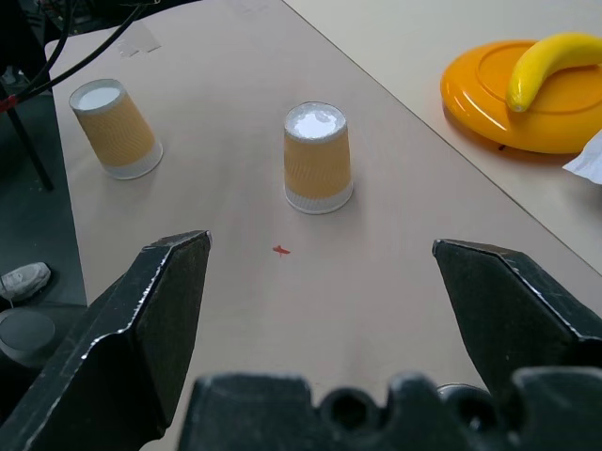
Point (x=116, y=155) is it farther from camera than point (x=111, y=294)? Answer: Yes.
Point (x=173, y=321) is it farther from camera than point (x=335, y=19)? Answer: No.
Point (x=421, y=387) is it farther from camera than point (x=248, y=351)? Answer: No.
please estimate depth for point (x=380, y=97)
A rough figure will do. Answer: 47 centimeters.
